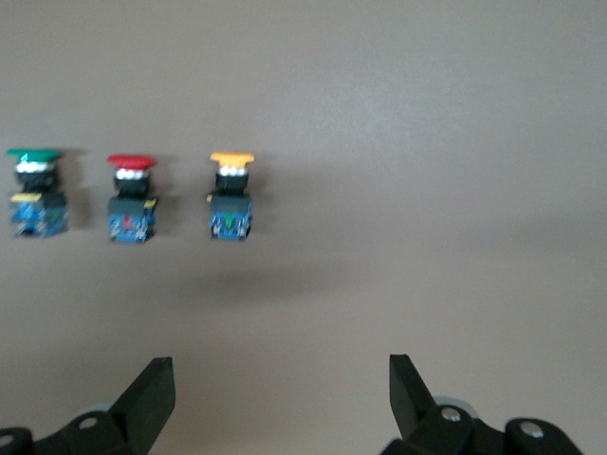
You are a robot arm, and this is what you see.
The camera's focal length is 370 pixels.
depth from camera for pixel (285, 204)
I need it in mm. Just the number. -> 362
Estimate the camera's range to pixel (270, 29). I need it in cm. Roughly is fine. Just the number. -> 33
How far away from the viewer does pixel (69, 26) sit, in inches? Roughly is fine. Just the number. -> 13
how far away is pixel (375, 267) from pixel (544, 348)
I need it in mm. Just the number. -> 212
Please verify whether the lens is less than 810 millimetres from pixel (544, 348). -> yes
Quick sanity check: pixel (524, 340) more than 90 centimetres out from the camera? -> no
